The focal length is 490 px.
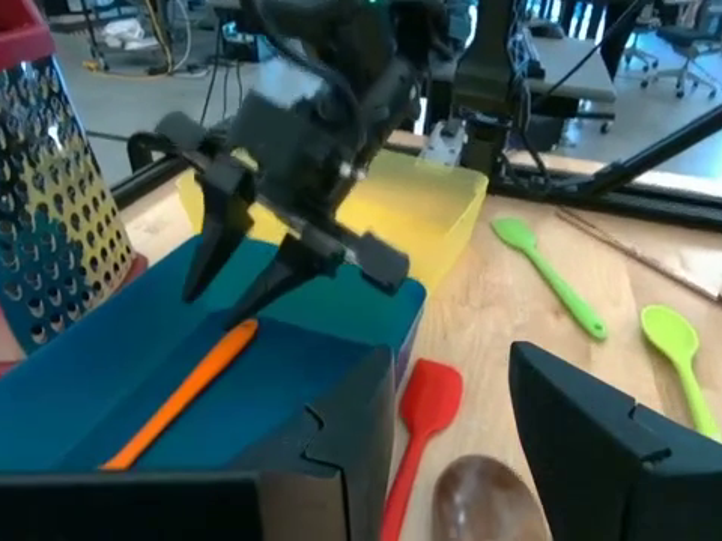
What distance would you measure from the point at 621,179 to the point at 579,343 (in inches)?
10.78

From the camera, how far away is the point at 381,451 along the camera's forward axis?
8.3cm

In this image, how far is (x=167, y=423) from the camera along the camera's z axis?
31.3 cm

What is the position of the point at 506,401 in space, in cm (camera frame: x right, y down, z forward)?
(10.2, 9.2, 33.3)

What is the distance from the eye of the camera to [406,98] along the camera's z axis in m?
0.324

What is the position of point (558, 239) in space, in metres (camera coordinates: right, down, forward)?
(0.218, -0.034, 0.519)

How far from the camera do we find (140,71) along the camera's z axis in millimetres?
3822

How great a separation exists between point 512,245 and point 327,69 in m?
0.301

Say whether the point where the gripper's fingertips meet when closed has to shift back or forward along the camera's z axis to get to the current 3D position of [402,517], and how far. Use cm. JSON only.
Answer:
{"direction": "forward", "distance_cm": 15.5}

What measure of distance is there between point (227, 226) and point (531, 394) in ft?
0.852

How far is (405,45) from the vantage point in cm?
31.6

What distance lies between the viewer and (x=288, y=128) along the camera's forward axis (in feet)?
0.832

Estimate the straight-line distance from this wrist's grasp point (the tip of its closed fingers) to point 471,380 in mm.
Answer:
257

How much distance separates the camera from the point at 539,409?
85mm

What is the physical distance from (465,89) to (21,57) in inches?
16.38

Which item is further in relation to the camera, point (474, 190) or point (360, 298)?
point (474, 190)

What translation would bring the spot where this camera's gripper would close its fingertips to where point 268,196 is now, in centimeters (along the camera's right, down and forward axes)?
(-7.0, -6.2, 17.0)

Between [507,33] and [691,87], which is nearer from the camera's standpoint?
[507,33]

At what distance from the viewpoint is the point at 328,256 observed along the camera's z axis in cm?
29.0

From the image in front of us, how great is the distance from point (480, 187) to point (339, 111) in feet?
0.776

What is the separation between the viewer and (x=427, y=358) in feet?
1.208

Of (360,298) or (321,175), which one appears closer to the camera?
(321,175)

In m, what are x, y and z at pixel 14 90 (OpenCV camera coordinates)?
(-0.197, -0.103, 0.295)

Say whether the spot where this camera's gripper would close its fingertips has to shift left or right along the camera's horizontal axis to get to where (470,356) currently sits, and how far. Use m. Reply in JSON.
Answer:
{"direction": "right", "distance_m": 0.065}

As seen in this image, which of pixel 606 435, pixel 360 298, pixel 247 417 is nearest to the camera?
pixel 606 435

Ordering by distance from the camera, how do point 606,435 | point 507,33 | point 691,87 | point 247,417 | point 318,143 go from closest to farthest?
point 606,435 < point 318,143 < point 247,417 < point 507,33 < point 691,87

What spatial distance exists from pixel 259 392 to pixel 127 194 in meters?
0.335
